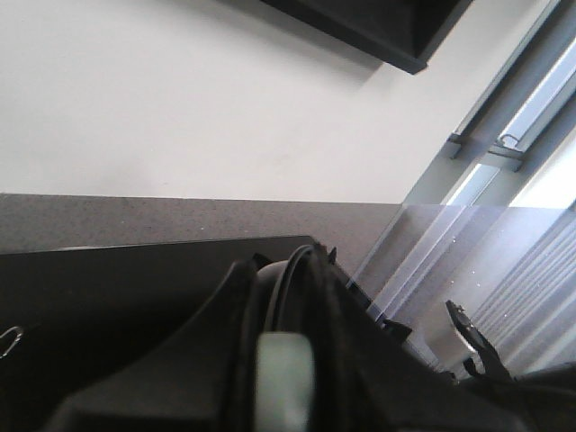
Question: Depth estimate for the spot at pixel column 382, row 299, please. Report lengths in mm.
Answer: 721

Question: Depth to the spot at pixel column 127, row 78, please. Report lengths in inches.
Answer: 19.9

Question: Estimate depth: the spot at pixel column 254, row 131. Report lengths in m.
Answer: 0.680

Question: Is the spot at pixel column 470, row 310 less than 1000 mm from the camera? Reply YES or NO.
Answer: YES

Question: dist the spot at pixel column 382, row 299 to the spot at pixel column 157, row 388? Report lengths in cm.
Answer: 69.6

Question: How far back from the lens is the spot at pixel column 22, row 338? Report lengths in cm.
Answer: 36.7

